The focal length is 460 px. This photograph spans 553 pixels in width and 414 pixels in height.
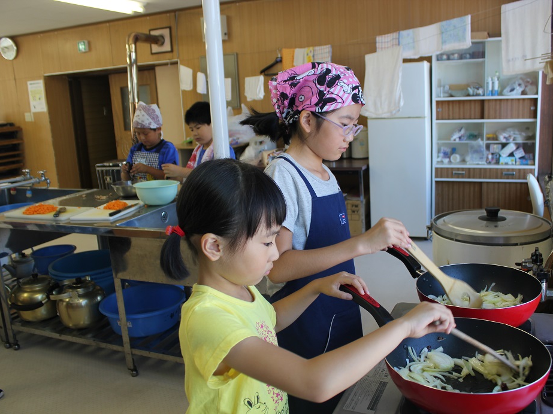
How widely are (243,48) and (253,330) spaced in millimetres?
5172

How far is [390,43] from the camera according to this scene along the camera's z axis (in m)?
4.43

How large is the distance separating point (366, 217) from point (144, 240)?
322 cm

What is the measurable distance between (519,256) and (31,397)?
7.98ft

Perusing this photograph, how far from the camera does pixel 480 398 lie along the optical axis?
749mm

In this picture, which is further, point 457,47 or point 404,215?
point 404,215

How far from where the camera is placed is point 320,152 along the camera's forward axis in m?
1.31

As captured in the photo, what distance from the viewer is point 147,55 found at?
6185 mm

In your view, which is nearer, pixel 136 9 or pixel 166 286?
pixel 166 286

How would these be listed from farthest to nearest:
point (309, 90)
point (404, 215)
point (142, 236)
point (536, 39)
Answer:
point (404, 215) > point (536, 39) > point (142, 236) > point (309, 90)

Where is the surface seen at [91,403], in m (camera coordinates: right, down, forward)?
(-0.93, 0.99, 2.34)

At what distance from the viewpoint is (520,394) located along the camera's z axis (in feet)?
2.48

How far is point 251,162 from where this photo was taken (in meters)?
4.83

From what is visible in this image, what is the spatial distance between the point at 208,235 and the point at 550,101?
4560 millimetres

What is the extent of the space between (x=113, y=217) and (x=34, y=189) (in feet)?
5.08

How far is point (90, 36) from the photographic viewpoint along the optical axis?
6520mm

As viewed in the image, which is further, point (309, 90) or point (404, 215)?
point (404, 215)

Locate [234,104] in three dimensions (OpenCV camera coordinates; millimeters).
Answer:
(-524, -1279, 5784)

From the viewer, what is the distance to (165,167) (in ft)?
10.3

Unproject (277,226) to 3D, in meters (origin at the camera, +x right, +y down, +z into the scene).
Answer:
(0.00, 0.04, 0.98)

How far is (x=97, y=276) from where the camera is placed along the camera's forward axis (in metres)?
2.97

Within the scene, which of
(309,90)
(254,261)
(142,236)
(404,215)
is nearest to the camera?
(254,261)

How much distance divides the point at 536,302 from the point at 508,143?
4.02m
